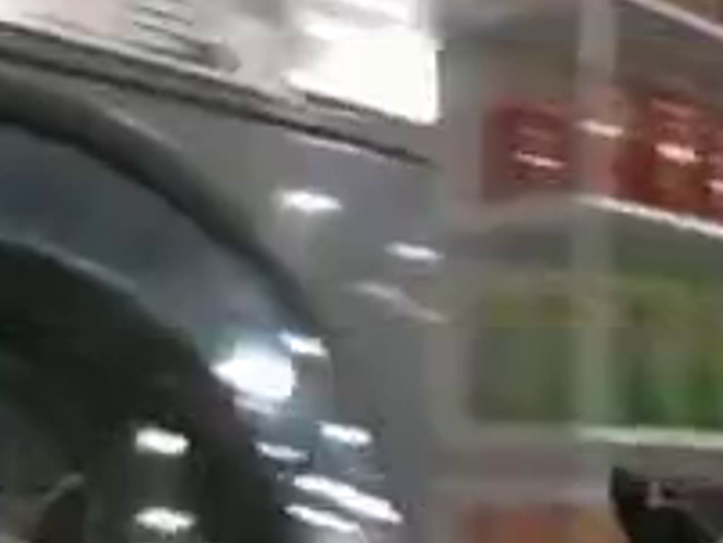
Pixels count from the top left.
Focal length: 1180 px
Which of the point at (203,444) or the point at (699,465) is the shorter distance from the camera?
the point at (203,444)

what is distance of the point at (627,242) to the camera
1.74 m

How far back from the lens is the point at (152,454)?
0.63 m

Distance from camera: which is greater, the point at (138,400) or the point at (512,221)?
the point at (512,221)

